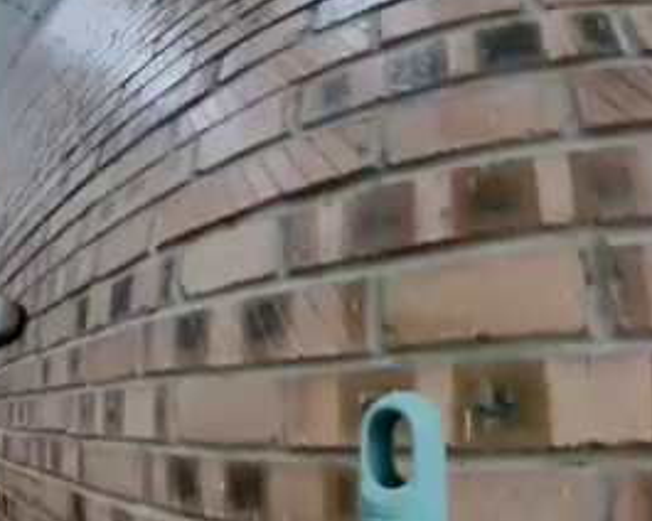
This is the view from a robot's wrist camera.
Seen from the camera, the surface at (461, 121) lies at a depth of 24 centimeters.
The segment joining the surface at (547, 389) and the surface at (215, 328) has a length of 24 centimeters.
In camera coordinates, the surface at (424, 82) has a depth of 27 centimeters.
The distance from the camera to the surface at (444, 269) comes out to 21 centimeters.
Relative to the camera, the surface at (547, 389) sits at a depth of 15 centimeters.
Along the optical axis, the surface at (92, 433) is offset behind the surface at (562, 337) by 21 centimeters.
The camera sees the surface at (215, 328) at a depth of 29 centimeters.
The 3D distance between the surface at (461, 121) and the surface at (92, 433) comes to 46 centimeters.
